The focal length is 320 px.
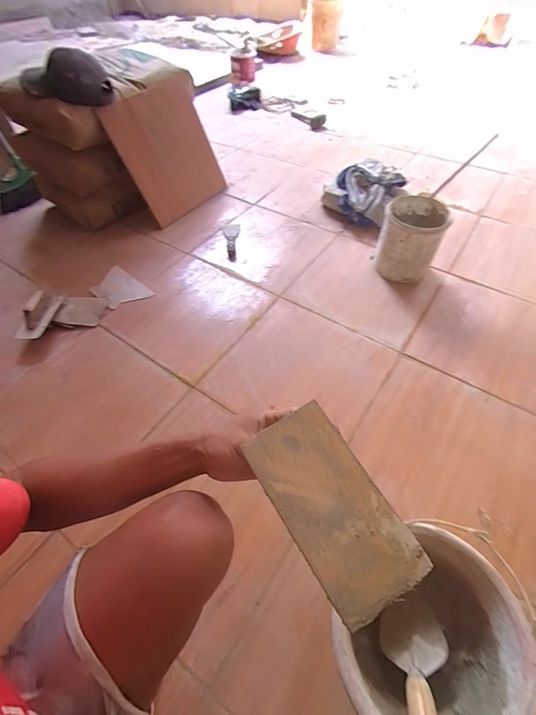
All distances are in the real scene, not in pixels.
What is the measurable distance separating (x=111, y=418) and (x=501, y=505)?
862mm

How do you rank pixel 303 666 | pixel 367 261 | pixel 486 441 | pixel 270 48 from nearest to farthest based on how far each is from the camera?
1. pixel 303 666
2. pixel 486 441
3. pixel 367 261
4. pixel 270 48

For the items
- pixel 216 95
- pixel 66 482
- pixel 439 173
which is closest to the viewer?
pixel 66 482

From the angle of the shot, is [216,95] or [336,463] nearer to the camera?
[336,463]

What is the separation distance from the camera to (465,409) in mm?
756

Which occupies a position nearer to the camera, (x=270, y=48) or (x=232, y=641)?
(x=232, y=641)

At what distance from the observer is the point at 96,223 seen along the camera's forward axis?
4.139 ft

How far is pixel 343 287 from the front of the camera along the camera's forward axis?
1000 mm

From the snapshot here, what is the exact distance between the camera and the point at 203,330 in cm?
93.6

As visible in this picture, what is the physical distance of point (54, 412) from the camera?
2.554ft

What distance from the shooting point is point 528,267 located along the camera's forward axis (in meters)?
1.033

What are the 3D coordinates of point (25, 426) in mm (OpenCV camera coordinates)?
(-570, 161, 762)

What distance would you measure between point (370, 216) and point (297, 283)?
382mm

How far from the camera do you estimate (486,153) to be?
141.3 centimetres

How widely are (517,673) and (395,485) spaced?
0.988 feet

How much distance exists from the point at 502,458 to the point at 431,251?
57.1cm

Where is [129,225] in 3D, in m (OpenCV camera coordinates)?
(-0.529, -0.503, 1.235)

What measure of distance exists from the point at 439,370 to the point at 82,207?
132.3cm

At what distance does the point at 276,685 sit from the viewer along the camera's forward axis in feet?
1.639

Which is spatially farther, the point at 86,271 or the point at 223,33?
the point at 223,33

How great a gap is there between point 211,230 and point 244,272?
0.275 metres

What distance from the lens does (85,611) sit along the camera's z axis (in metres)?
0.292

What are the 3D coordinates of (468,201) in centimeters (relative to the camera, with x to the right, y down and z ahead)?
(77.1, -59.9, 124.6)
